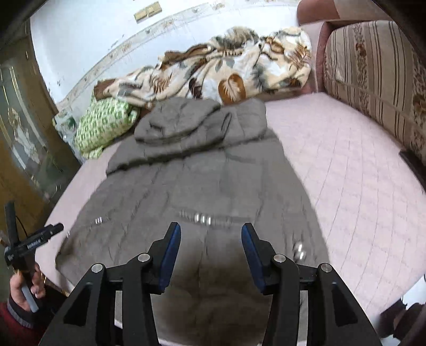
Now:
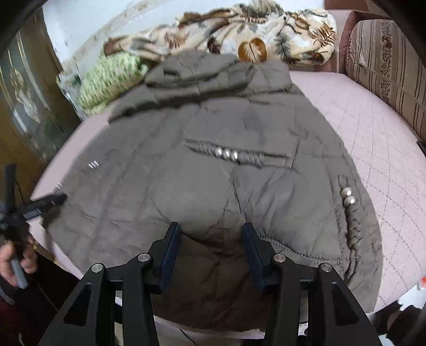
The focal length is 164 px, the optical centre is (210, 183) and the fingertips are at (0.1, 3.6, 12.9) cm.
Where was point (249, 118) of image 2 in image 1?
[224, 181]
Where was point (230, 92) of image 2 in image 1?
[209, 146]
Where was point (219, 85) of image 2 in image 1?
[198, 142]
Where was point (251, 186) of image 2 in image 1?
[219, 247]
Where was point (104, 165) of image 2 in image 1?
[109, 225]
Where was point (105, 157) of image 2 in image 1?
[108, 216]
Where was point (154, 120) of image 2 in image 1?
[146, 180]
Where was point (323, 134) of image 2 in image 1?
[285, 190]
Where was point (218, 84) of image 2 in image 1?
[197, 141]
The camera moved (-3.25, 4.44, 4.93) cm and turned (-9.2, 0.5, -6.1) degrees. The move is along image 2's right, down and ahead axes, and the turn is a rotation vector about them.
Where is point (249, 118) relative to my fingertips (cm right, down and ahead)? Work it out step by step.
Same point in image 1: (224, 181)
Lens distortion: too large to triangulate
Depth ≈ 20.9 cm
Right of the camera ≈ 5.4 cm
Down from the camera ≈ -9.0 cm
From the fingertips = (right, down, depth) - fingertips = (5.4, -9.0, 20.9) - (0.1, 3.6, 12.9) = (5.3, -12.6, 8.0) cm
Is that point where the fingertips would close? no
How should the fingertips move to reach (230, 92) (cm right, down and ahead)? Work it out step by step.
Same point in image 1: (209, 146)
Lens distortion: too large to triangulate
Depth ≈ 27.9 cm
Right of the camera ≈ 3.8 cm
Down from the camera ≈ -17.6 cm
From the fingertips = (right, down, depth) - fingertips = (3.8, -17.6, 27.9) - (0.1, 3.6, 12.9) = (3.7, -21.2, 15.0) cm
Is that point where the fingertips would close? no
